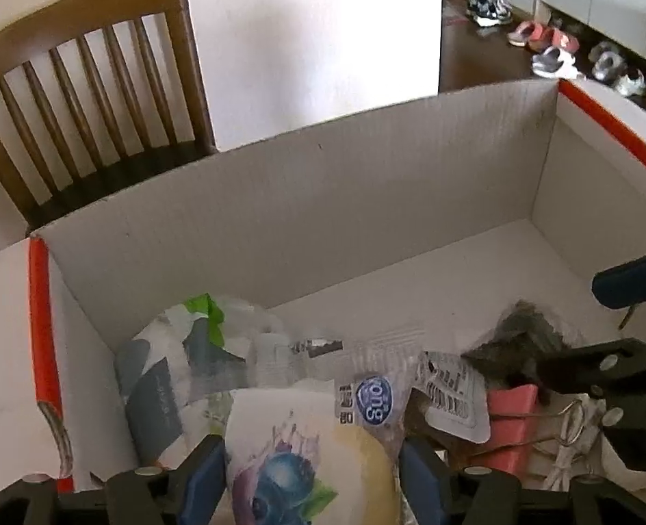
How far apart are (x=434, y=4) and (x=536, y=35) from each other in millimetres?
1323

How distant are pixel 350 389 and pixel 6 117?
3.103 feet

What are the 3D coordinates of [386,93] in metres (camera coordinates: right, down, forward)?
(0.159, -0.431, 1.249)

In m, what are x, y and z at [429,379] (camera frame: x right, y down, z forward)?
(0.048, 0.052, 0.223)

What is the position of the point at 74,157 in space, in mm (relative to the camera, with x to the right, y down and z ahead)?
(-501, -226, 945)

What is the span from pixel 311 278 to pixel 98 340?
12.1cm

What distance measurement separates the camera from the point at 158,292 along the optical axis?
250mm

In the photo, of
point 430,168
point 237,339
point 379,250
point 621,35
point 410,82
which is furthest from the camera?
point 621,35

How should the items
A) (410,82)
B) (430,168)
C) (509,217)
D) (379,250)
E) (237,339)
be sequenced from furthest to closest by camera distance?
(410,82)
(509,217)
(379,250)
(430,168)
(237,339)

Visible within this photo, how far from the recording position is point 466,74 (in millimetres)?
2048

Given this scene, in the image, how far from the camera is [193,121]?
989 millimetres

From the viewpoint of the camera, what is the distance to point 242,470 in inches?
5.51

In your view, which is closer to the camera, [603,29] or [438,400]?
[438,400]

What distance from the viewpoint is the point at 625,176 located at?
22.8cm

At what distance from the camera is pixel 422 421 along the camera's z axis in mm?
200

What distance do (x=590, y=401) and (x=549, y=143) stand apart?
15.1 centimetres

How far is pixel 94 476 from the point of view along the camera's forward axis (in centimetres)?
15.6

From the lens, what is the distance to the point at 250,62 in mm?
1034

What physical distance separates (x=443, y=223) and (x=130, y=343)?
0.19m

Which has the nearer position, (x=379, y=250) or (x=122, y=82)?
(x=379, y=250)

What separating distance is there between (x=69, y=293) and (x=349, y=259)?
0.500ft

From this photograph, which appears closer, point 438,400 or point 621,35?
point 438,400

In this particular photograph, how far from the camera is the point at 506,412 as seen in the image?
8.66 inches
